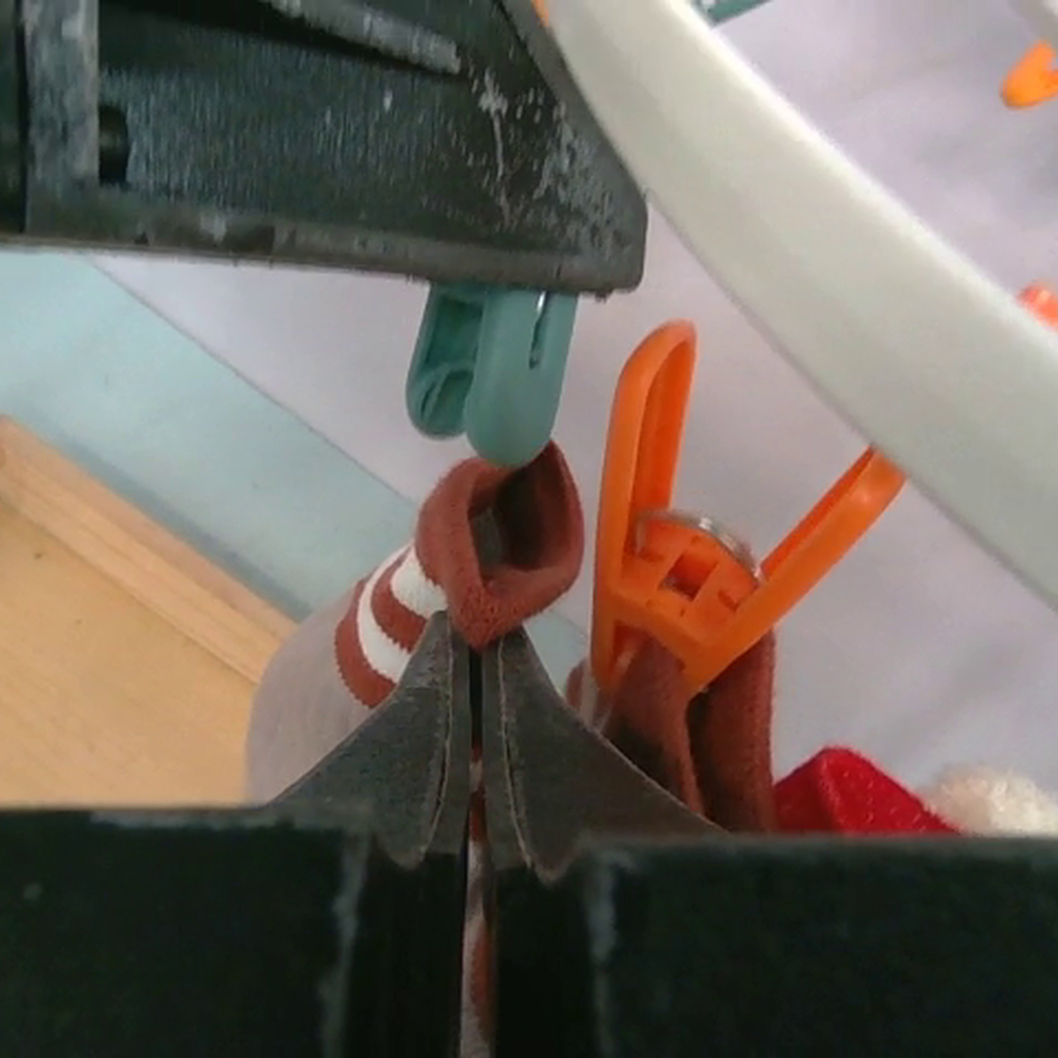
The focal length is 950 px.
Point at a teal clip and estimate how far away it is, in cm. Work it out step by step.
Pixel: (494, 329)
Endpoints: (414, 356), (561, 385)
Span in pixels = √((561 - 414)² + (385 - 356)²) = 150 px
Real span ≈ 2.2 cm
Depth = focal length × real span / span in pixels = 950 × 2.2 / 150 = 13.9 cm
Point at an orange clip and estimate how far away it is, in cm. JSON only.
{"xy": [688, 596], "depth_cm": 12.8}
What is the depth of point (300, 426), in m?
0.66
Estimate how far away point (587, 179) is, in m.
0.13
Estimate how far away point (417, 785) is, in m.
0.08
